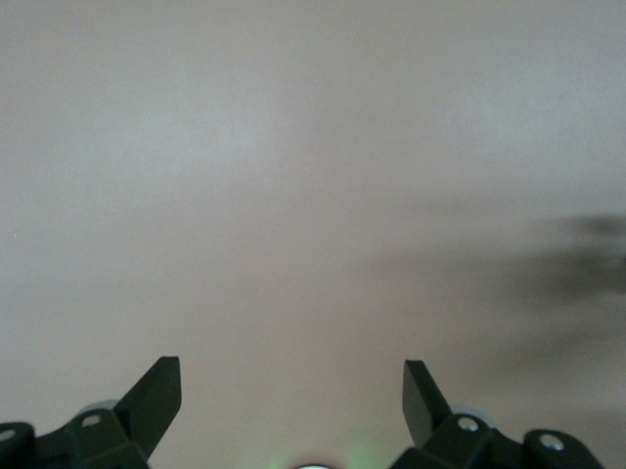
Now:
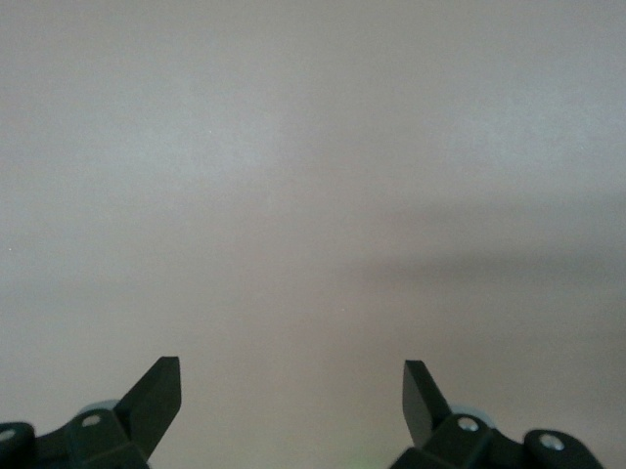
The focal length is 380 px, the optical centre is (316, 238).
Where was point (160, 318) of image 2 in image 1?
[164, 299]
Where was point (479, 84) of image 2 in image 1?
[474, 57]
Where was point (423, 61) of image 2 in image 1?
[416, 35]
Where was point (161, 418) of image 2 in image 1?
on the gripper
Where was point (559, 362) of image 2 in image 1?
[559, 335]
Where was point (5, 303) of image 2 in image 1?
[13, 288]
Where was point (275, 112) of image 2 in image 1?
[270, 92]
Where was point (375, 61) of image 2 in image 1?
[368, 36]
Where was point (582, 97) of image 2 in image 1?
[579, 67]
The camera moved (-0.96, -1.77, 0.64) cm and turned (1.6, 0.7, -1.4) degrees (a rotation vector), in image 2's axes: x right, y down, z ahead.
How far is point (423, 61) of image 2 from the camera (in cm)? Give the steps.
Match in image 1: (416, 35)
Lens distortion: small
Corrected for the turn = (416, 35) rotated by (-1.6, -0.7, 1.4) degrees = (414, 51)
Shift in y = 51 − 61 = -10 px
Pixels from centre = 51 − 238 = -187 px
Depth = (focal length × move down − pixels from centre × move ahead) / shift = (380 × (-1.77) − (-187) × 0.64) / (-10) = (-672.6 − (-119.68)) / (-10) = -552.92 / (-10) = 55.3 cm
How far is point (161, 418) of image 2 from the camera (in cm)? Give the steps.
Match in image 1: it moves with the camera, so can't triangulate
Depth ≈ 13.4 cm
